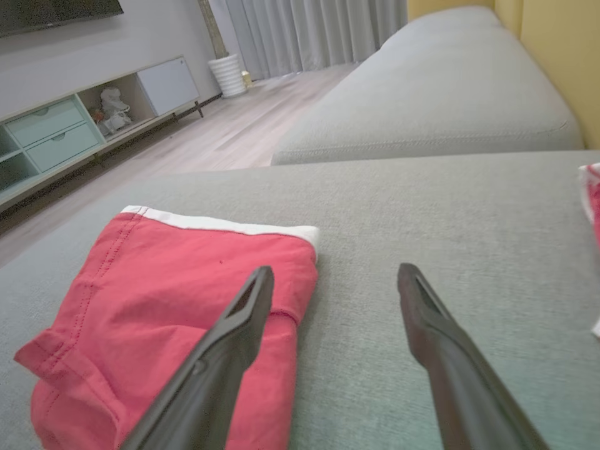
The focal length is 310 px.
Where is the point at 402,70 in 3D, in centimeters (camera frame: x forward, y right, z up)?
(76.5, 25.2, 38.0)

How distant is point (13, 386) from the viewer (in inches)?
9.25

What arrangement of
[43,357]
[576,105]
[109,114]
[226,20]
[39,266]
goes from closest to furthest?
[43,357] → [39,266] → [576,105] → [109,114] → [226,20]

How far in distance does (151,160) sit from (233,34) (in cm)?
246.2

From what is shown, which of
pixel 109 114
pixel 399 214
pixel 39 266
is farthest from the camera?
pixel 109 114

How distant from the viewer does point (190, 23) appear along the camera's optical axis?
3.216 m

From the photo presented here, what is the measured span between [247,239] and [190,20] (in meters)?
3.745

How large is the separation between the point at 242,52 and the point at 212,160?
2775mm

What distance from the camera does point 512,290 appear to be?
164 millimetres

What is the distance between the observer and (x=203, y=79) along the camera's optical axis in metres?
3.376

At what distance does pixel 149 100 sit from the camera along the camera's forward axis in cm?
245.2

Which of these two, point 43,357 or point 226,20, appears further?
point 226,20

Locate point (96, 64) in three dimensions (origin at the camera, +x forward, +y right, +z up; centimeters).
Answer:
(245.8, -149.4, 117.9)

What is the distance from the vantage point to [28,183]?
1803 millimetres

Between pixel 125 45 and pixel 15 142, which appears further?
pixel 125 45

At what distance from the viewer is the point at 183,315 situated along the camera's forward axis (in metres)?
0.173

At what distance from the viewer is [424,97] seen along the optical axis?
1.878 feet

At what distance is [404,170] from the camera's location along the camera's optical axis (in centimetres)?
33.2

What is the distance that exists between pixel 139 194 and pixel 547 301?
1.756 ft

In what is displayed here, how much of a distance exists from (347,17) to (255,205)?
3681 mm

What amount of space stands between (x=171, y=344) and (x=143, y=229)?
0.102 meters

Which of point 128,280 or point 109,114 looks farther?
point 109,114

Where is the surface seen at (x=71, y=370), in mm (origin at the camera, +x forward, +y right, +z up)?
(164, -120, -77)
